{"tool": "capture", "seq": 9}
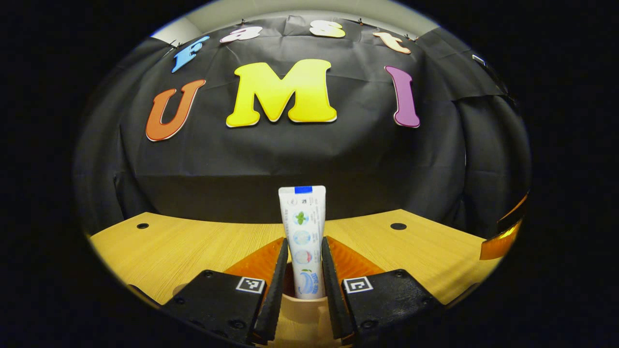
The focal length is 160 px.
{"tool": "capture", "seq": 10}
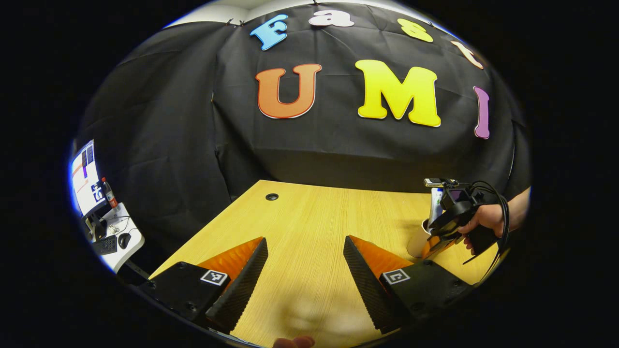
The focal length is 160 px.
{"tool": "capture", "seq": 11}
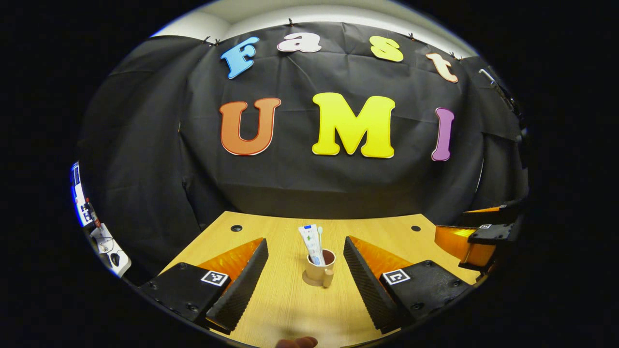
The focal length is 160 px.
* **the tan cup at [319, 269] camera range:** 32.1cm
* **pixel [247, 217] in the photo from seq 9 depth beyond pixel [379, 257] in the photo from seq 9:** 20.5cm
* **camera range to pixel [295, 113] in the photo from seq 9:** 43.0cm
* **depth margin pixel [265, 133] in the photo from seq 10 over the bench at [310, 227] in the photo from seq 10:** 20.0cm
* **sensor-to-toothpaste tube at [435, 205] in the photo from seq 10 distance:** 24.6cm
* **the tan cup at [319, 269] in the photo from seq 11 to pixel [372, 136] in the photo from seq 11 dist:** 56.3cm
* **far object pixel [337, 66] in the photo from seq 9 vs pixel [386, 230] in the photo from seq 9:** Pixel [337, 66] in the photo from seq 9
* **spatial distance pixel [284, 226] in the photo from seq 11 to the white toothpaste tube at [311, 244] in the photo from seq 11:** 29.0cm
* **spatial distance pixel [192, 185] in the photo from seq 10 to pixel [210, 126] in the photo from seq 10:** 34.1cm
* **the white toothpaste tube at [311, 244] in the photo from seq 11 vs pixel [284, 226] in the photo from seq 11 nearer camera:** The white toothpaste tube at [311, 244] in the photo from seq 11
